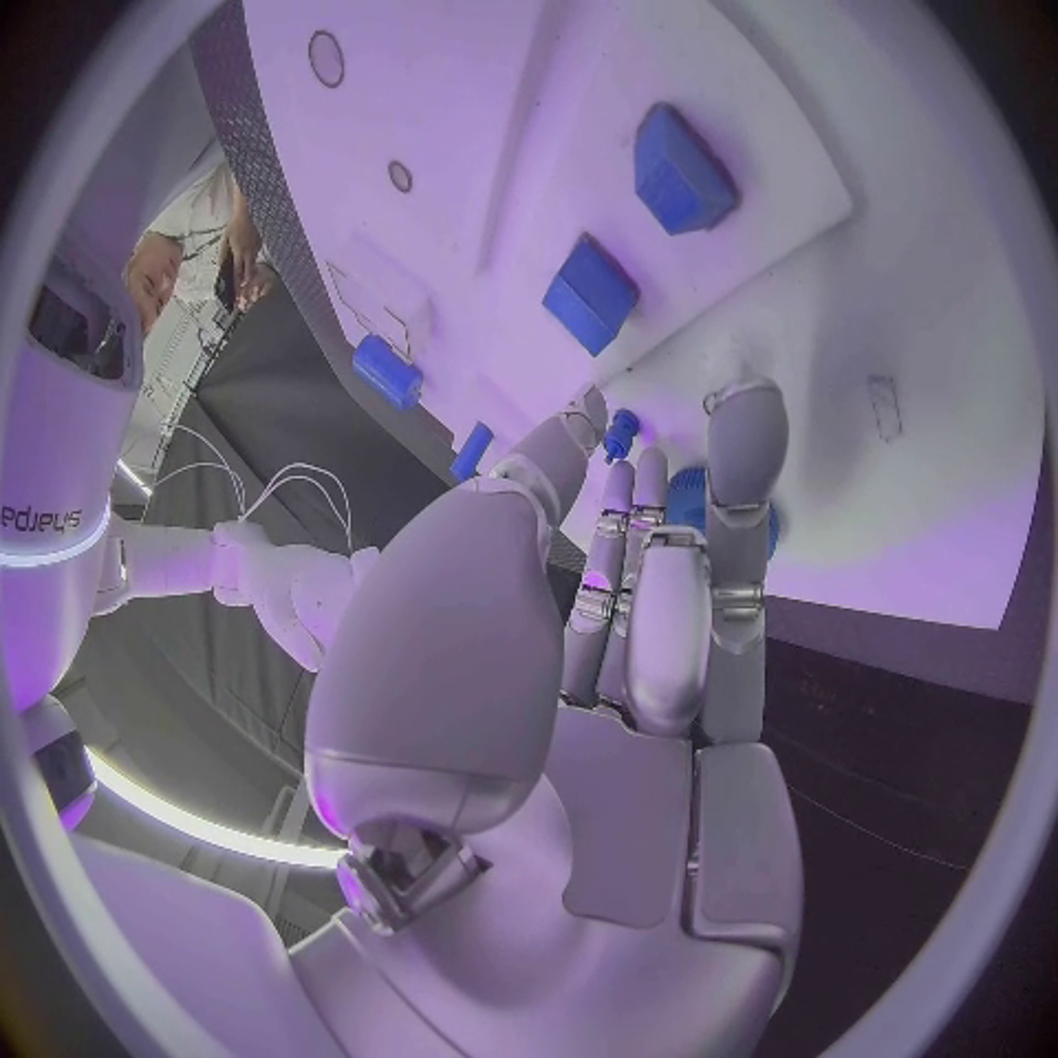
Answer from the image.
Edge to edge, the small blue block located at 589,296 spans 21 millimeters.
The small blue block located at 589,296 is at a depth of 70 millimeters.
